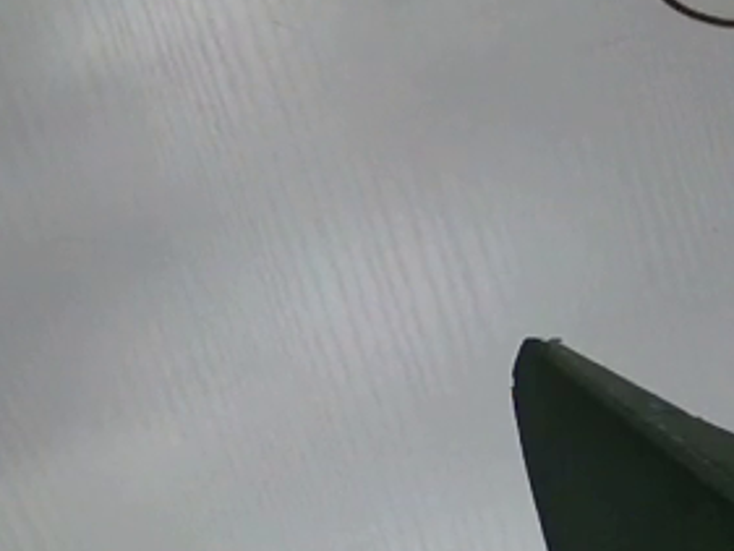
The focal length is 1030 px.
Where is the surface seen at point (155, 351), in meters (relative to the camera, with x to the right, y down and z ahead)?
(-0.060, 0.021, 0.287)

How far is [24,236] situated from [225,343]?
0.065 m

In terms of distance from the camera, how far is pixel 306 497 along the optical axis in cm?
31.4

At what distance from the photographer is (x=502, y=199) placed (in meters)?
0.312

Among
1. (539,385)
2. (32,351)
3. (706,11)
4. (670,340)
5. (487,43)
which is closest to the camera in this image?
(539,385)

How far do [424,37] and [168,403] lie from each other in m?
0.127

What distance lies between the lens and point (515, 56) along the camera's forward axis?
0.993 ft

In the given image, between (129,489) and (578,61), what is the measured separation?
0.596 feet

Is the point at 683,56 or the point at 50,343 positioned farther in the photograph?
the point at 683,56

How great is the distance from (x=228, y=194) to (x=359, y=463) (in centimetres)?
9.3

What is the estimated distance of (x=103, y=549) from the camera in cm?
29.6

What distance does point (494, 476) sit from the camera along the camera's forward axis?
33.4 centimetres

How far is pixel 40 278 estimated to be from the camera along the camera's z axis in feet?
0.891

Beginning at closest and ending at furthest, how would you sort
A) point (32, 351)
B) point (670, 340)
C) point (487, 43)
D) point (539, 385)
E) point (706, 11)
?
point (539, 385) < point (32, 351) < point (487, 43) < point (706, 11) < point (670, 340)

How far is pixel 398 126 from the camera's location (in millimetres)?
296

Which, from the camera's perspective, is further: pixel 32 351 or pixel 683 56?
pixel 683 56

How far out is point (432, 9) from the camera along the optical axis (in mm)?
291

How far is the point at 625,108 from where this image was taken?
0.318 m

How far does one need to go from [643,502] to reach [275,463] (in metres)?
0.208

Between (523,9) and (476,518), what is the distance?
0.158 meters

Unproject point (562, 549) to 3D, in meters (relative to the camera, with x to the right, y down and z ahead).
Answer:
(0.024, 0.035, 0.135)

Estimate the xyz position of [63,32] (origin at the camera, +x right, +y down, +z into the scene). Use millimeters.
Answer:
(-79, -64, 259)

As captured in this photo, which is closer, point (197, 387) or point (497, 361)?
point (197, 387)
